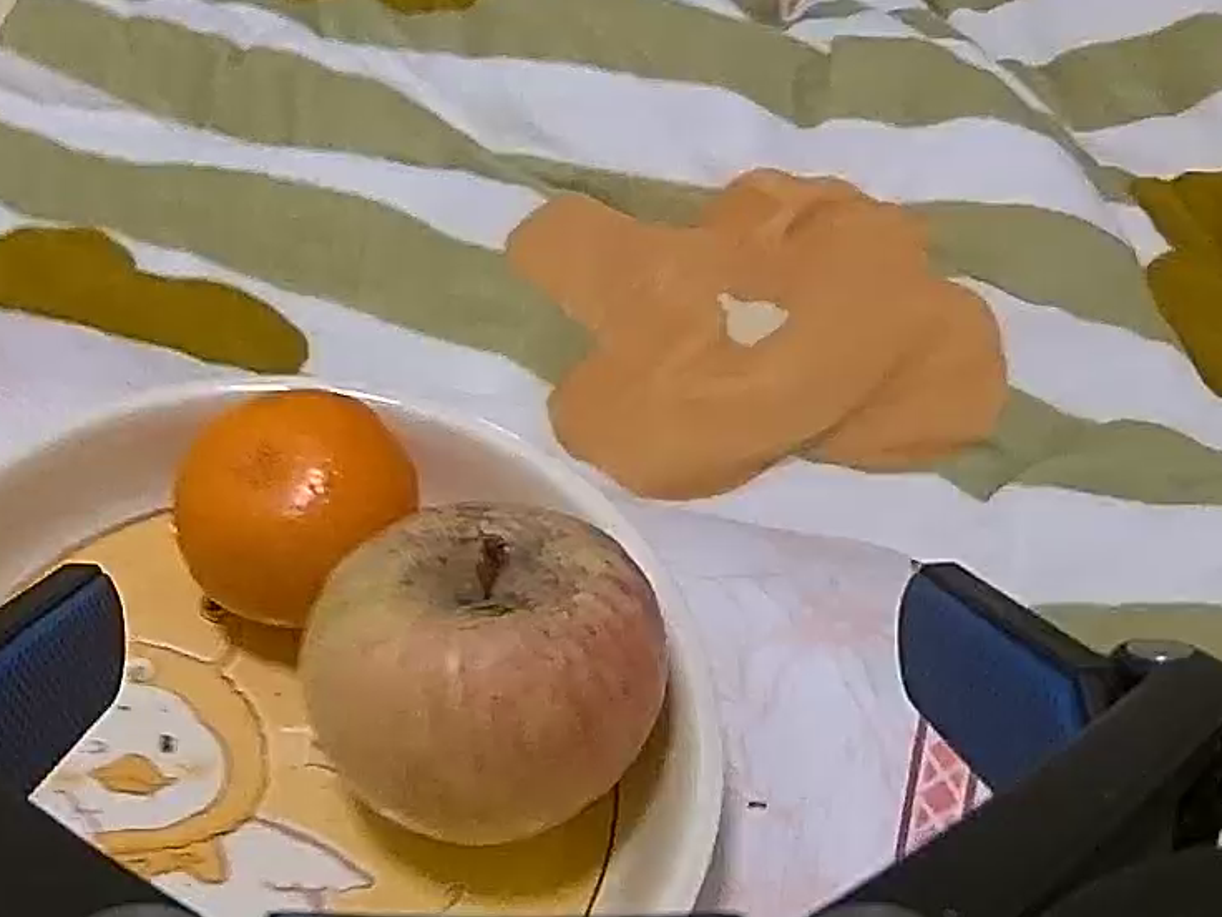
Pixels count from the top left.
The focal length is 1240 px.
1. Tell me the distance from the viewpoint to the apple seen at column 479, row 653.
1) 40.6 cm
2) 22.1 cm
2) 22.1 cm
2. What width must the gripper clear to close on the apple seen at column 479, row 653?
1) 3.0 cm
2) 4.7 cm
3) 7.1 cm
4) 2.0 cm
3) 7.1 cm
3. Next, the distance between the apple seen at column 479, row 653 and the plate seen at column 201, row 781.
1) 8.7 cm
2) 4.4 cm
1) 8.7 cm
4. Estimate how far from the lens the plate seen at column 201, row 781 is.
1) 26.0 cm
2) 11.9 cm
1) 26.0 cm
